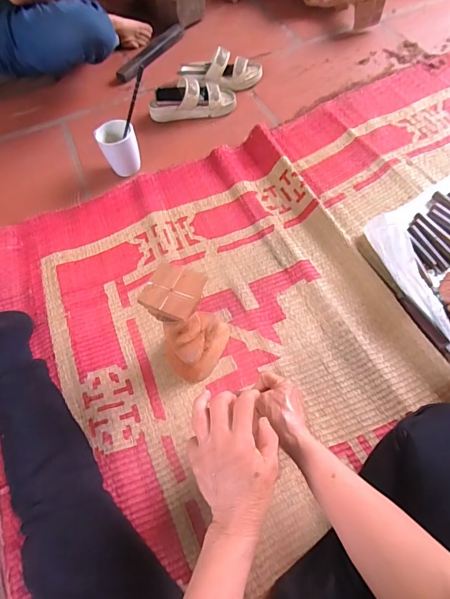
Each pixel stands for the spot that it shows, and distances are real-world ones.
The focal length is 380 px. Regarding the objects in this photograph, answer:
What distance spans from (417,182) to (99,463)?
826 mm

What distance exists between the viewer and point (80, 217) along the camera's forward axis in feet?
2.746

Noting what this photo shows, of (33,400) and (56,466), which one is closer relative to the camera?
(56,466)

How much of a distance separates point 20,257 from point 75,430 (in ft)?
1.332

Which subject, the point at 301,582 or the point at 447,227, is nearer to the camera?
the point at 301,582

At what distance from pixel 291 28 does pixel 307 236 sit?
807 mm

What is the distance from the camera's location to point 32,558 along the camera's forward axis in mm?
433

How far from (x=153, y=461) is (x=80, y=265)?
0.416 meters

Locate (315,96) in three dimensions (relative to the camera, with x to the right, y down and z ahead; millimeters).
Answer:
(238, -534, 987)

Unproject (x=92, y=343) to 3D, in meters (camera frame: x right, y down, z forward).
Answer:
(-0.238, 0.078, 0.677)

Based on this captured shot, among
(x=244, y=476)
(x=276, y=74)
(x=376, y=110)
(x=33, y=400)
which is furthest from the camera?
(x=276, y=74)

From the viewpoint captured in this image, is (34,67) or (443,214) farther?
(34,67)

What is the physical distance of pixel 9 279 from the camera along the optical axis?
2.477 feet

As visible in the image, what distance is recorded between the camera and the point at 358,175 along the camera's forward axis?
0.842 metres

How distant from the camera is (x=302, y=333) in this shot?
2.207ft

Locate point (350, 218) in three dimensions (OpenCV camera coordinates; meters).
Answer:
(0.263, -0.169, 0.789)

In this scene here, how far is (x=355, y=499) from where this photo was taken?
0.387 m

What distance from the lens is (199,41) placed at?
1.144 m

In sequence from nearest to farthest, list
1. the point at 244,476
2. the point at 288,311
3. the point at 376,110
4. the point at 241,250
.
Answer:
1. the point at 244,476
2. the point at 288,311
3. the point at 241,250
4. the point at 376,110

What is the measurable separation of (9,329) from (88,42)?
66.9 cm

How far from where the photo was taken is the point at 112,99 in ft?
3.461

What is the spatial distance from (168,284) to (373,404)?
37.5cm

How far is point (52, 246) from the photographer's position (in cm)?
80.2
